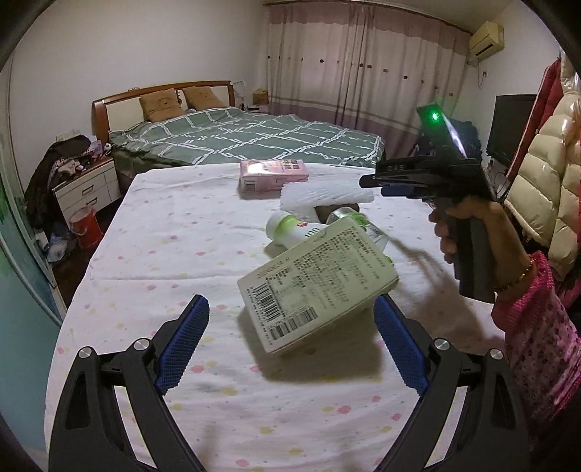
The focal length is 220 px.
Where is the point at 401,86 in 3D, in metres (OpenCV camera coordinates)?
(1.445, -1.945, 2.064)

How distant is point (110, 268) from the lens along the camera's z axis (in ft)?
0.711

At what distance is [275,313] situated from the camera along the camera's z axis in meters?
0.166

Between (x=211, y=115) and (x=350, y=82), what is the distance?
184.9cm

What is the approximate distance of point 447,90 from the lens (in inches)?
71.24

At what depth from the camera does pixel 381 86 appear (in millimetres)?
2196

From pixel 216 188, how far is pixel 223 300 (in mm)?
244

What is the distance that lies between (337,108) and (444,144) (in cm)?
301.9

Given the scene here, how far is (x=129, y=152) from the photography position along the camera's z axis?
4.027 feet

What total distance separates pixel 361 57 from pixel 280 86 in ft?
4.177

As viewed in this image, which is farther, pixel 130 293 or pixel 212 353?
pixel 130 293

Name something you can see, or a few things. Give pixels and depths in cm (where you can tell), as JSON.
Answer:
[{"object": "pink carton", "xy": [272, 174], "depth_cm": 37.5}, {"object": "green quilt", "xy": [254, 138], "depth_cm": 139.6}, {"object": "green band", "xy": [287, 227]}, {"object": "nightstand", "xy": [87, 188]}, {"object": "white dotted cloth", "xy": [174, 254], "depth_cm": 25.1}, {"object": "white foam net", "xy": [326, 196]}]

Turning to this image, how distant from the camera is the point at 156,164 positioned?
1.114m

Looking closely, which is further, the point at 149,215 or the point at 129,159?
the point at 129,159

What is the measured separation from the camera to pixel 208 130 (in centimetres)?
159.0

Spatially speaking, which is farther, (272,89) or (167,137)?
(272,89)

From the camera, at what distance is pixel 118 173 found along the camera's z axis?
1361 millimetres

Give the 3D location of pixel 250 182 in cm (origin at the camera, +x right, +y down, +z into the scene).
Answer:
(-6.5, -9.8, 37.4)
